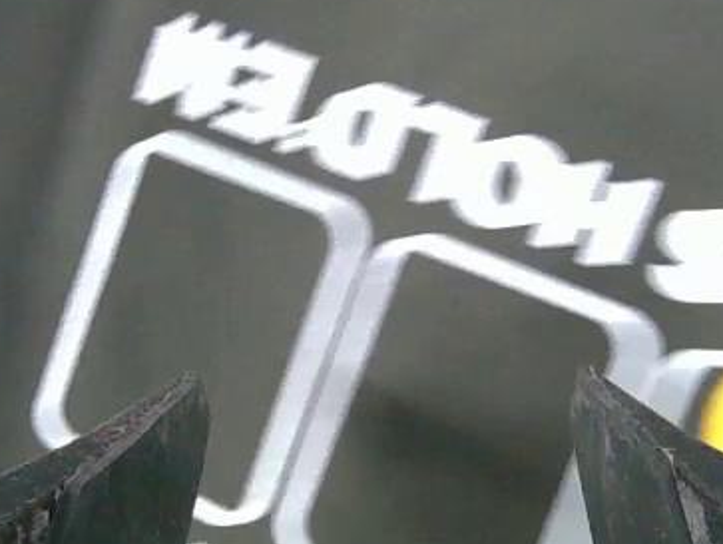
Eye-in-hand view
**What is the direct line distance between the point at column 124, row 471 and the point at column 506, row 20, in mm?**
Roughly 145 mm.

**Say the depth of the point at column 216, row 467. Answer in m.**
Looks like 0.219 m.

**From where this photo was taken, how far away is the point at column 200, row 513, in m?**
I'd estimate 0.220 m.

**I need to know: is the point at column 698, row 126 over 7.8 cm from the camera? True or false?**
True.

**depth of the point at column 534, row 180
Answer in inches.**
Maybe 7.7 in.

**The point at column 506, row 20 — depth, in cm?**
19.9 cm, roughly.

